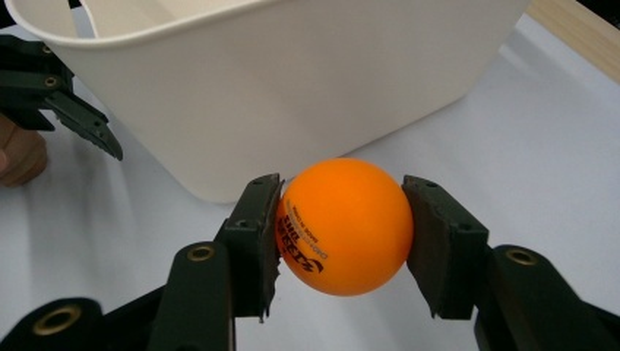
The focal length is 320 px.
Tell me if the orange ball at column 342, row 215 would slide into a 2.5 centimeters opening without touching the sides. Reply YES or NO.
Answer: NO
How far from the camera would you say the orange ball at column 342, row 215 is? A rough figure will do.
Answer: about 8 centimeters
